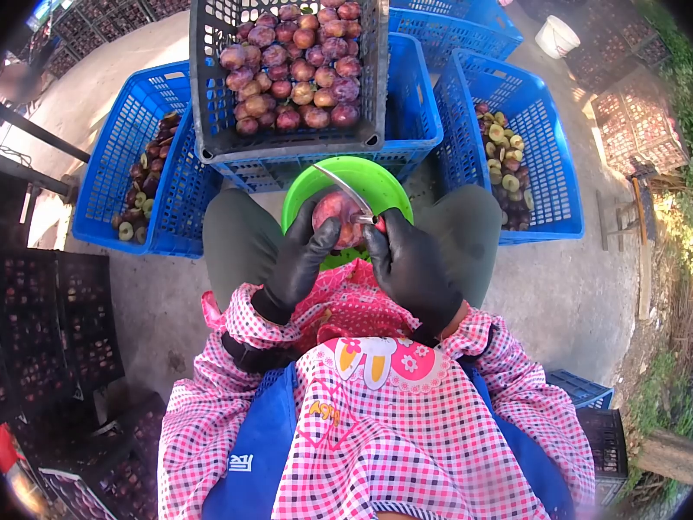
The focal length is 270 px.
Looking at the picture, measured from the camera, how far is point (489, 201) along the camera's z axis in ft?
1.313

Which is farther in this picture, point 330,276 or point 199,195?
point 199,195

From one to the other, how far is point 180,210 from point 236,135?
239 mm

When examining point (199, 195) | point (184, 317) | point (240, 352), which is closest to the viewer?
point (240, 352)

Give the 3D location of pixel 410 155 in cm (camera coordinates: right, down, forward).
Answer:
(14.6, -24.2, 56.9)

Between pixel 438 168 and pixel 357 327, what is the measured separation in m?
0.613

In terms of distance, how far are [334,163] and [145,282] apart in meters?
0.775

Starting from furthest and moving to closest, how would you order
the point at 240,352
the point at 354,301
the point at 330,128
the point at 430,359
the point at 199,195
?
the point at 199,195 > the point at 330,128 > the point at 354,301 > the point at 240,352 > the point at 430,359

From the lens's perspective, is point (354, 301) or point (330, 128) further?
point (330, 128)

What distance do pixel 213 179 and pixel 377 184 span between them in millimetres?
506

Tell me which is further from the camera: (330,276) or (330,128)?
(330,128)

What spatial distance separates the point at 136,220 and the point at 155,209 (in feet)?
1.028

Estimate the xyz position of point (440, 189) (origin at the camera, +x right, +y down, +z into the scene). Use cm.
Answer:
(28.5, -21.7, 76.0)

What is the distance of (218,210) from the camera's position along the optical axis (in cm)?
41.5

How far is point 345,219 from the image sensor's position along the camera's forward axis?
29.0 centimetres

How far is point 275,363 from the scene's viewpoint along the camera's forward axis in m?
0.322

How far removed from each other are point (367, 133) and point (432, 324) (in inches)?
13.81

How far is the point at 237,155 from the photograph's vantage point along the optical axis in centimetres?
43.7

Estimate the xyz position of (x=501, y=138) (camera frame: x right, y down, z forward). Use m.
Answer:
(0.510, -0.408, 0.704)

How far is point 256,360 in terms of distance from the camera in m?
0.309

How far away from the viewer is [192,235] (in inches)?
26.24

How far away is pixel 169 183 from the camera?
505 millimetres

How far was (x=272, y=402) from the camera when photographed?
22.5cm
